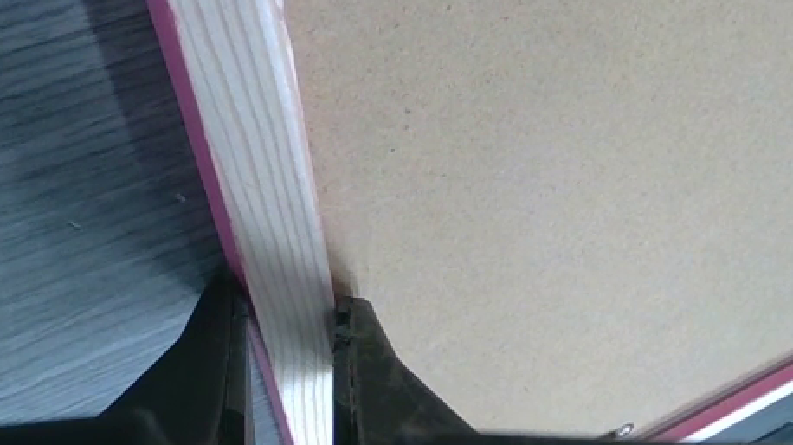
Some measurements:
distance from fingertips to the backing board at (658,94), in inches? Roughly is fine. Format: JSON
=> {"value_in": 4}
